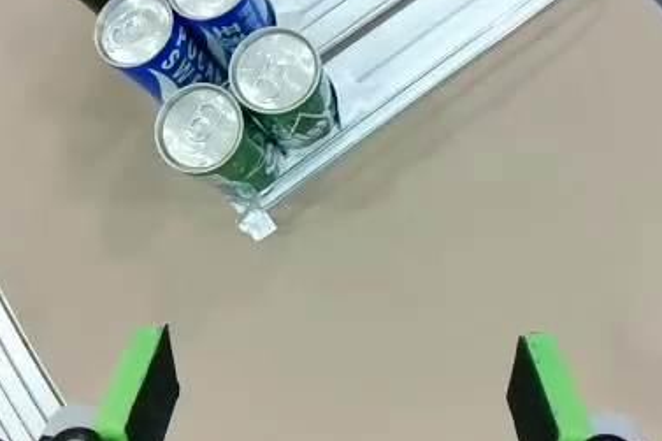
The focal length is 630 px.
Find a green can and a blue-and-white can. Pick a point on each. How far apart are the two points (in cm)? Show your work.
Green can: pixel (276, 74), depth: about 35.1 cm
Blue-and-white can: pixel (144, 39), depth: about 36.1 cm
Offset in the image plane: about 8.4 cm
Depth offset = 36.1 - 35.1 = 1.0 cm
Straight-line distance = sqrt(offset in the image plane^2 + depth offset^2) = sqrt(8.4^2 + 1.0^2) = 8.5 cm
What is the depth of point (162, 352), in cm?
13.1
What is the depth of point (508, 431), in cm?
43.3
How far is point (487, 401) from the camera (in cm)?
43.9
